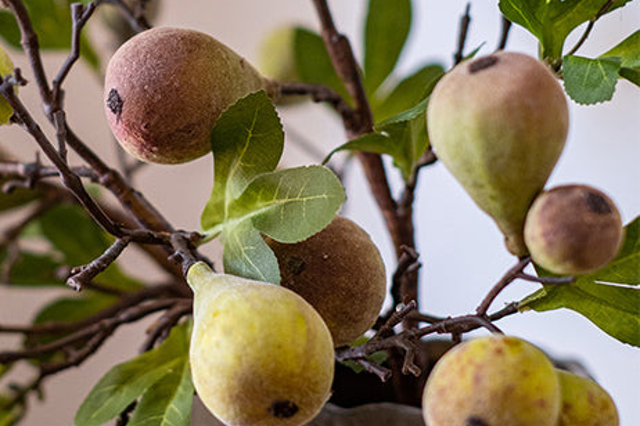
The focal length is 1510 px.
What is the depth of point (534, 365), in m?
0.40
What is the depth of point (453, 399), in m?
0.40
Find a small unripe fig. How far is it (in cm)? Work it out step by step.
Position in the image: (499, 133)
Edges: (491, 54), (513, 253)
Size in pixels = sqrt((513 - 491)**2 + (253 - 54)**2) = 200 px
Actual size ~ 5.3 cm
Depth = focal length * actual size / size in pixels = 1510 * 5.3 / 200 = 40.0 cm
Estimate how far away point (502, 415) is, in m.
0.39
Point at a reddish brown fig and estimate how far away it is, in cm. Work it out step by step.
Position in the image: (173, 91)
Edges: (110, 126), (241, 57)
Size in pixels = sqrt((241 - 110)**2 + (126 - 57)**2) = 148 px
Actual size ~ 4.5 cm
Depth = focal length * actual size / size in pixels = 1510 * 4.5 / 148 = 45.9 cm
